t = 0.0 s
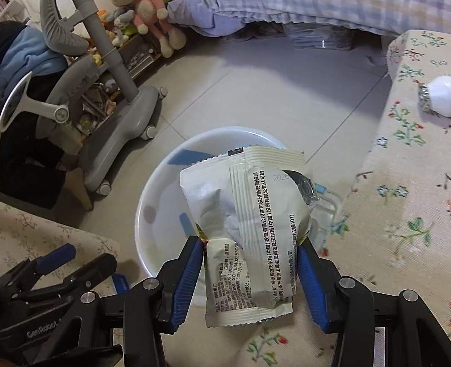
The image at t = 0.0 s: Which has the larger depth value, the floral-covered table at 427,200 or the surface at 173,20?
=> The surface at 173,20 is further.
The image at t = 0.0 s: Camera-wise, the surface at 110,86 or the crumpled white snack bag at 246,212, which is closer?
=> The crumpled white snack bag at 246,212 is in front.
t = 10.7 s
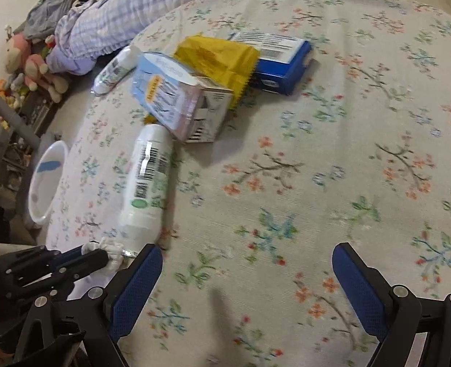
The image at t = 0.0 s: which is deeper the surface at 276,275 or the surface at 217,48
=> The surface at 217,48 is farther.
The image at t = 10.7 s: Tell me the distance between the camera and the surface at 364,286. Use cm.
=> I'd estimate 7.2cm.
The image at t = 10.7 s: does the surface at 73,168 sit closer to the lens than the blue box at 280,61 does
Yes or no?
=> No
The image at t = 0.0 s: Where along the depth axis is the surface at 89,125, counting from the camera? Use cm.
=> It's about 129.8cm away.
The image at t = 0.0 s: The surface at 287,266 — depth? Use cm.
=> Around 10.0cm.
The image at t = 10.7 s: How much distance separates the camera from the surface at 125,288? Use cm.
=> Depth: 7.7cm.
